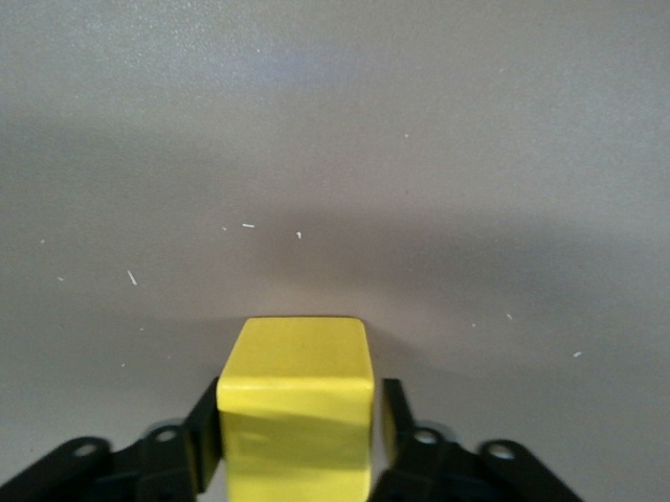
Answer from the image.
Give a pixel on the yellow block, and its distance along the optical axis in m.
297,404, 0.13 m

